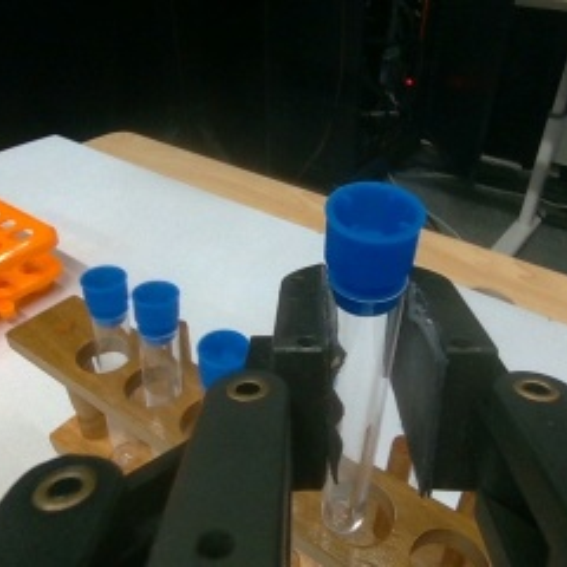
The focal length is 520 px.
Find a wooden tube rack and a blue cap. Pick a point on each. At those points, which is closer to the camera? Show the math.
Wooden tube rack: at (414, 535), depth: about 15.3 cm
Blue cap: at (376, 213), depth: about 7.3 cm
Depths: 7.3 < 15.3
Closer to the camera: blue cap
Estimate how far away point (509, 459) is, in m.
0.063
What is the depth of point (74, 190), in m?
0.517
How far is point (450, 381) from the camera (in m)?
0.073
